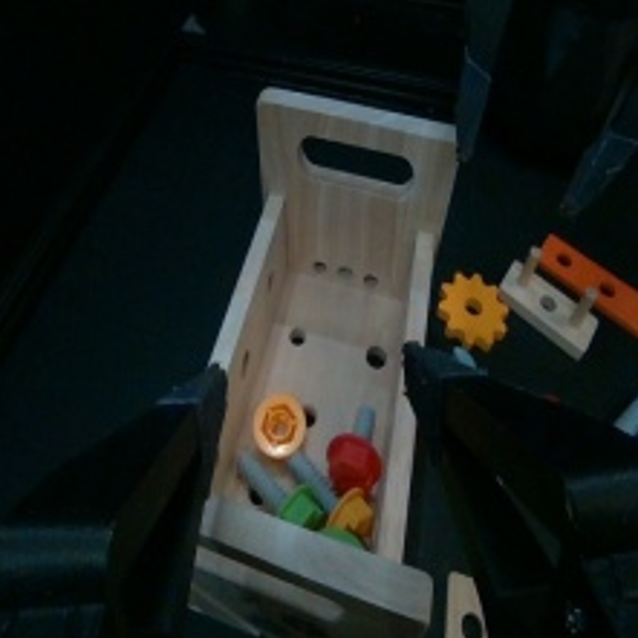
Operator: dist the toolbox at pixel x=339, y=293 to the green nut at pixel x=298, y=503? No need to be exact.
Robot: 149 millimeters
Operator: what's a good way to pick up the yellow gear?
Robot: grip it gently by its outer edges
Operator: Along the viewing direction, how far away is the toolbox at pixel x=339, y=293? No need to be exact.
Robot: 378 millimeters
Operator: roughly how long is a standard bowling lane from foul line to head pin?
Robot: it's about 18 metres, or 60 feet.
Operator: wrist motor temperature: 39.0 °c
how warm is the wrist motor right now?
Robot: 39.0 °c
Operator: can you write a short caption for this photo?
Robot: a wooden toy toolbox with colourful bolts inside sits on a dark surface.
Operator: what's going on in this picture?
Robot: a gripper is held over an open wooden box of toy bolts, with a gear and some slotted or drilled toy pieces lying beside it.
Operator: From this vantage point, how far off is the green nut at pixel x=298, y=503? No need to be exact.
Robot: 271 millimeters
